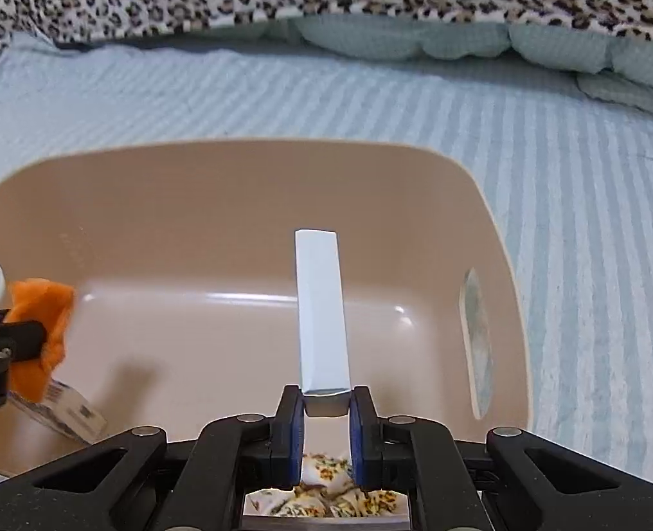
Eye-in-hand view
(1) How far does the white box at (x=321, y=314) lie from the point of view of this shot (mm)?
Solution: 140
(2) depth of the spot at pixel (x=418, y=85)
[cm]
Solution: 56.0
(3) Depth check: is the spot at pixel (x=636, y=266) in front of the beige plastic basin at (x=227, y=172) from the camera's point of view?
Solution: no
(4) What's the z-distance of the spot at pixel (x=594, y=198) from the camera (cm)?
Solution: 40.1
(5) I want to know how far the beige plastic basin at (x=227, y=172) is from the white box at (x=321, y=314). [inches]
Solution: 6.6
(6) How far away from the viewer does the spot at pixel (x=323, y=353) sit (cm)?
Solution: 13.3
